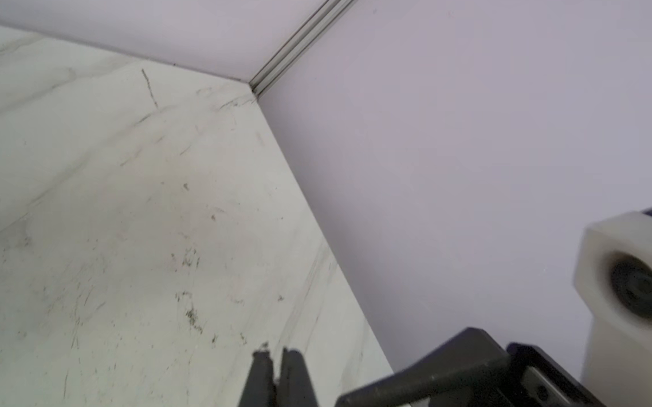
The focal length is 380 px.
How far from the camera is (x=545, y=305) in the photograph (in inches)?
26.23

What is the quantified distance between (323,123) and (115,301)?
531 mm

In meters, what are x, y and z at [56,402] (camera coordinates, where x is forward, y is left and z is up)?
(0.303, 0.216, -0.148)

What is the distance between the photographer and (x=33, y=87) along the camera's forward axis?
15.72 inches

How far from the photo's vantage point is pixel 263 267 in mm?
574

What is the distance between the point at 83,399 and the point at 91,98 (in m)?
0.326

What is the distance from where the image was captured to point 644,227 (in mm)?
136

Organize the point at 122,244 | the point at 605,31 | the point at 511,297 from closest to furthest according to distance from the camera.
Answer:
1. the point at 122,244
2. the point at 605,31
3. the point at 511,297

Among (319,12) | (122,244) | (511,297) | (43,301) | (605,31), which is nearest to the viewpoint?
(43,301)

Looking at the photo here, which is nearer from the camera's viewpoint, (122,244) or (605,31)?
(122,244)

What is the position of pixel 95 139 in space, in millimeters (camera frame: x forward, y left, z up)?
(436, 282, 73)

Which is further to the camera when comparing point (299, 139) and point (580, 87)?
point (299, 139)

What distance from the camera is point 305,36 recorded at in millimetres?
779

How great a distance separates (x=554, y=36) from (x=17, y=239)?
736 mm

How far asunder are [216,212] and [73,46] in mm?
289

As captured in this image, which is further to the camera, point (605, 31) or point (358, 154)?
point (358, 154)

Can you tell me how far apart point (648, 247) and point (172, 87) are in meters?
0.613

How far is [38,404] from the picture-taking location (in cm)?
29.4

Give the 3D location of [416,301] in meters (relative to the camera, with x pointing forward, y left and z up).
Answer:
(0.757, -0.160, -0.163)

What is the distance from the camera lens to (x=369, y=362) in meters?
0.669

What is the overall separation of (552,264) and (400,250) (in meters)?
0.233

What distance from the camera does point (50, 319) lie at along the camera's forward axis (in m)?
0.323

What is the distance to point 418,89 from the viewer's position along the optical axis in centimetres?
70.6
